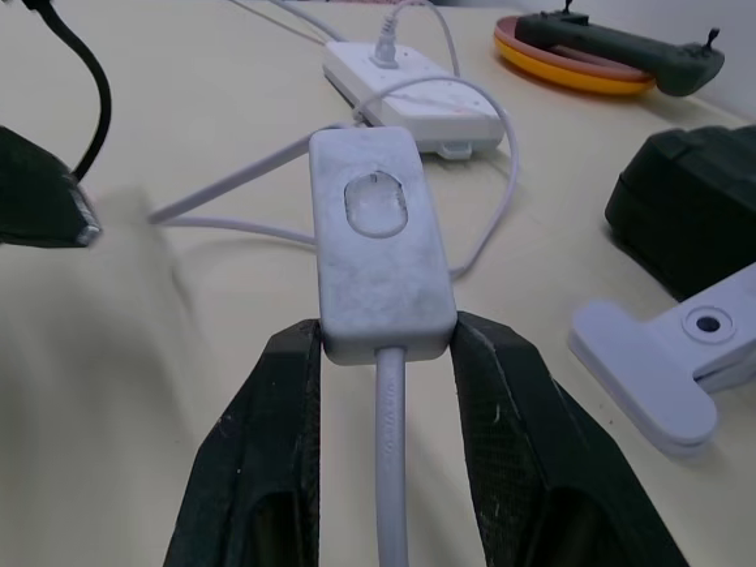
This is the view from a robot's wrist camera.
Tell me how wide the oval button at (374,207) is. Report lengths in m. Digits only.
0.012
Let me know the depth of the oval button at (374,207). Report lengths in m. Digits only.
0.105
